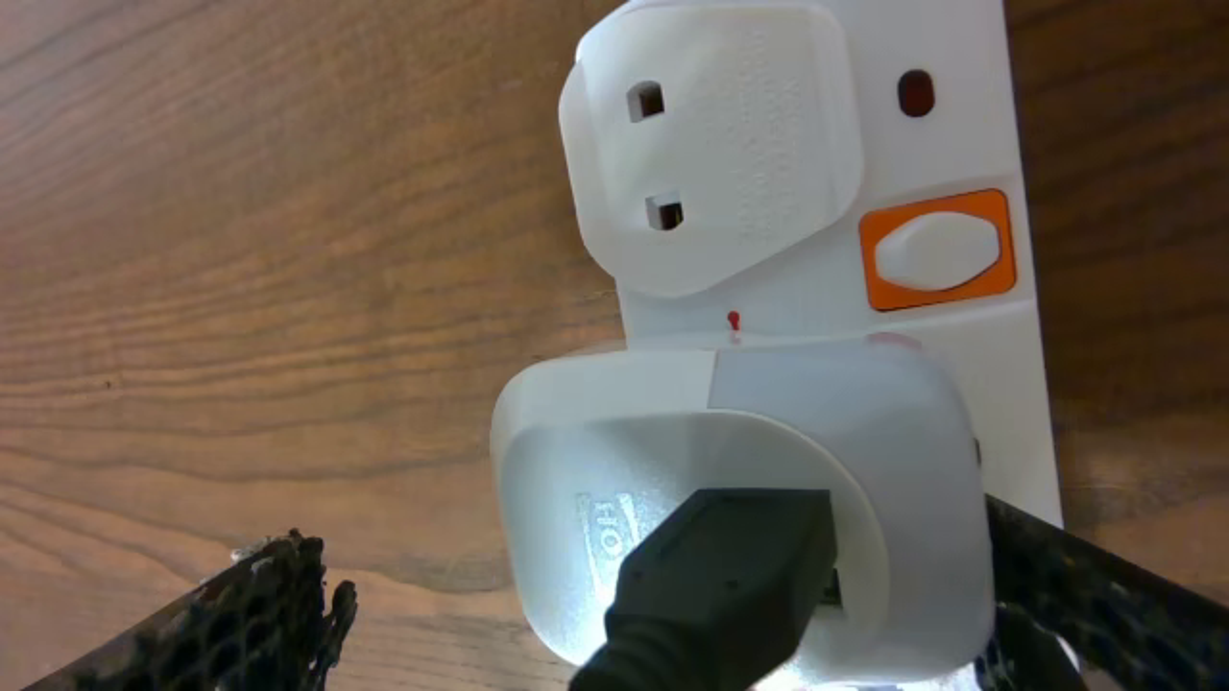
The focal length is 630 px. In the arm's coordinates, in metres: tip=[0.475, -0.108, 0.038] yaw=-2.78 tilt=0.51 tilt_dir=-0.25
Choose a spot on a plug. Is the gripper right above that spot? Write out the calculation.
Plug: at (711, 112)
Where the gripper would land: (607, 571)
Gap right in the picture ≈ 0.009 m
Gap up in the picture ≈ 0.069 m
Picture right, in the arm's axes = (cos(yaw), sin(yaw)) = (cos(-2.78), sin(-2.78)) = (-0.935, -0.354)
Picture up, in the arm's axes = (-sin(yaw), cos(yaw)) = (0.354, -0.935)
Move = gap right × picture right + gap up × picture up = 0.009 × (-0.935, -0.354) + 0.069 × (0.354, -0.935) = (0.016, -0.068) m
Goal = tip + move = (0.475, -0.108) + (0.016, -0.068) = (0.491, -0.176) m
Length of the move = √(0.016² + (-0.068)²) = 0.070 m
Lined up (within 0.02 m)? 0.070 ≥ 0.02, so no
